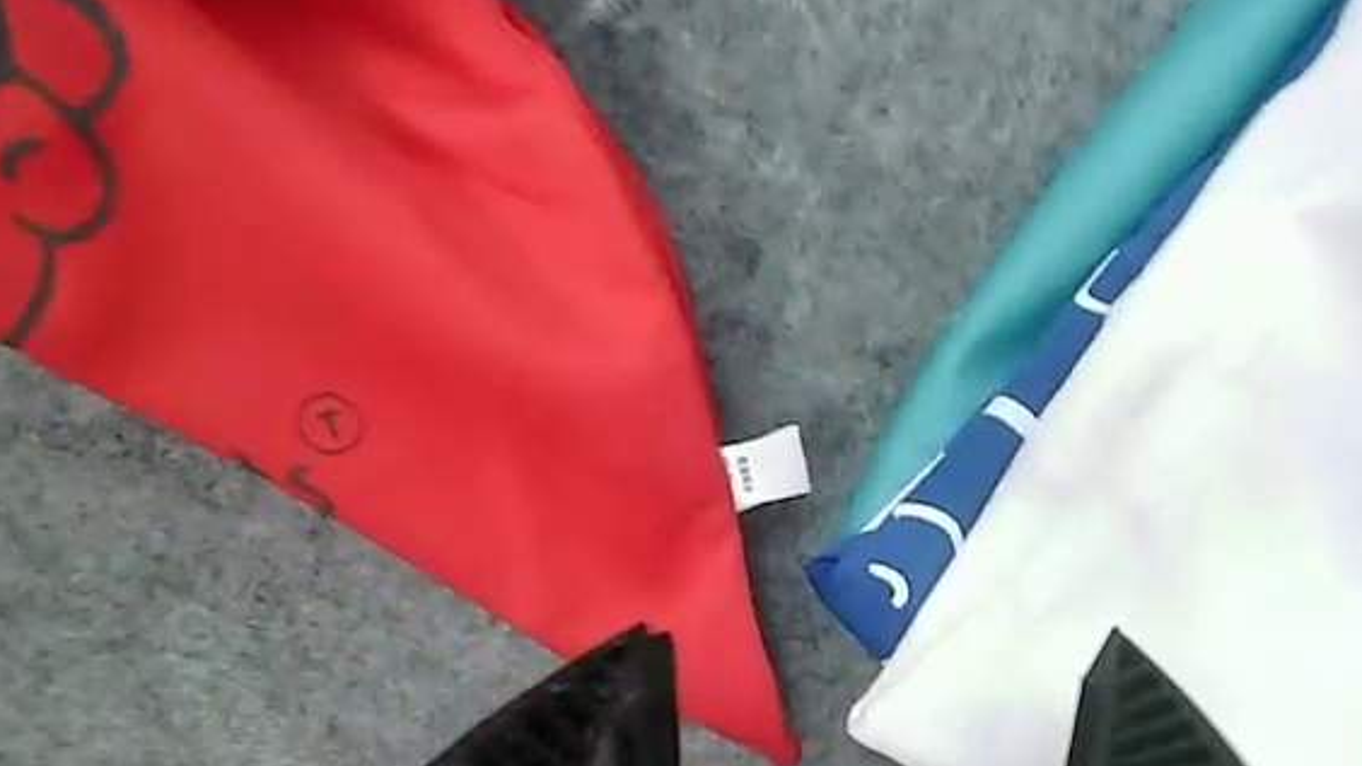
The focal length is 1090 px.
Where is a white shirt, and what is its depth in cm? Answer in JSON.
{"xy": [1295, 390], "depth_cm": 18.8}
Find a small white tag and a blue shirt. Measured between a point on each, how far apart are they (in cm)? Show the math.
Small white tag: pixel (764, 467), depth ≈ 22.2 cm
Blue shirt: pixel (957, 498), depth ≈ 20.3 cm
Offset across the image ≈ 3.6 cm
Depth offset = 22.2 - 20.3 = 1.9 cm
Distance = √(offset across the image² + depth offset²) = √(3.6² + 1.9²) = 4.1 cm
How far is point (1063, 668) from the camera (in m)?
0.200
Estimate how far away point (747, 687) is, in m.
0.231
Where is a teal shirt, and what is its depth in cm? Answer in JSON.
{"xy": [1078, 223], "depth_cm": 20.4}
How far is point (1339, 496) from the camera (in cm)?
19.3
